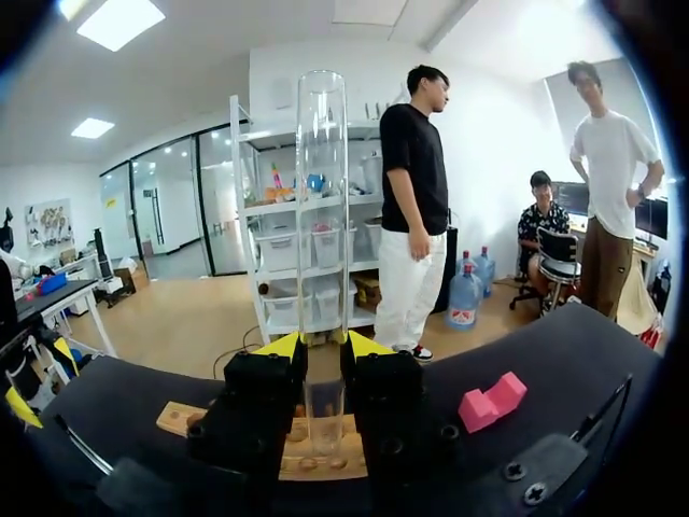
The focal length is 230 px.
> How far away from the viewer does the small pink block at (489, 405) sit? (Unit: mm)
about 160 mm
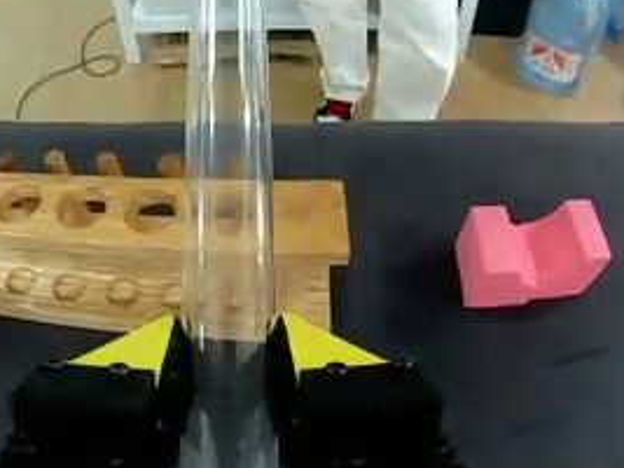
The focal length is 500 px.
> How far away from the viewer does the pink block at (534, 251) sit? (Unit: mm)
about 262 mm
